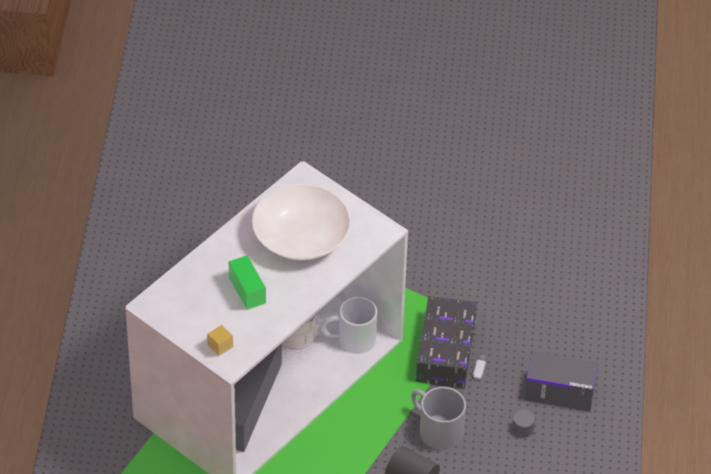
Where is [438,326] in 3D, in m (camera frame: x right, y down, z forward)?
(0.159, 0.172, 5.218)

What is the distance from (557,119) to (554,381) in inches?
29.52

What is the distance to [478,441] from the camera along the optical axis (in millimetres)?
5119

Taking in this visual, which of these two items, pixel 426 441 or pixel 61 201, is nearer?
pixel 426 441

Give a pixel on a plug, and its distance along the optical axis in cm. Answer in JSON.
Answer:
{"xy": [479, 367], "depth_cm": 521.9}

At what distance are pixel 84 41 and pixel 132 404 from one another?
6.872 feet

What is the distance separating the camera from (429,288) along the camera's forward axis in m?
5.363

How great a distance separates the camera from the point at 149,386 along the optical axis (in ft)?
16.443

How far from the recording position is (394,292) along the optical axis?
517.2 centimetres

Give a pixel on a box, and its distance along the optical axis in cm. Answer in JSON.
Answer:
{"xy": [561, 381], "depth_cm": 512.6}

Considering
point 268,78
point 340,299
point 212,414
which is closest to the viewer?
point 212,414

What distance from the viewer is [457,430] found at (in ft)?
16.653

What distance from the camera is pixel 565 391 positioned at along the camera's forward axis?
5138mm

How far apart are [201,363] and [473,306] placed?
0.672 metres

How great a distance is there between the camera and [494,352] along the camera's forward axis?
17.256 ft

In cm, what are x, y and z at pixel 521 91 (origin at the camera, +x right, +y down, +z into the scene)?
(35.0, -30.7, 572.0)

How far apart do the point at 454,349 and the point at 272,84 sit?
0.843m

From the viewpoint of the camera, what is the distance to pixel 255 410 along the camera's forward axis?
16.693 feet

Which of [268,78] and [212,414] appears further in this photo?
[268,78]
